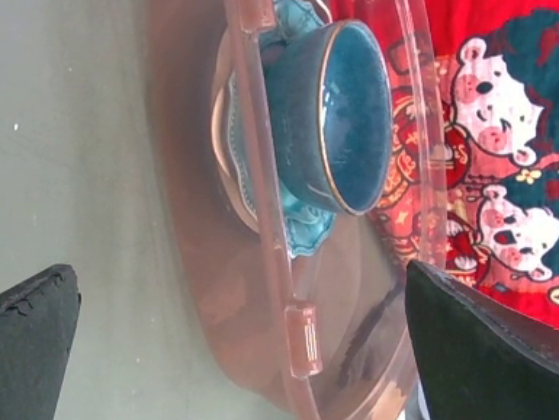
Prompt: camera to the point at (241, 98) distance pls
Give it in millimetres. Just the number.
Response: 294

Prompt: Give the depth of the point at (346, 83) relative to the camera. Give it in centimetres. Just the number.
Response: 44

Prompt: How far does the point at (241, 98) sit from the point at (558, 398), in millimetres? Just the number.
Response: 238

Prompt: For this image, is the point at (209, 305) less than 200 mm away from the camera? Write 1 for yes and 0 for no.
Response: 0

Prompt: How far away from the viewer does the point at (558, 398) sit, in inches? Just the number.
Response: 3

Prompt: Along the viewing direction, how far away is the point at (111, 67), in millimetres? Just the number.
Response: 337

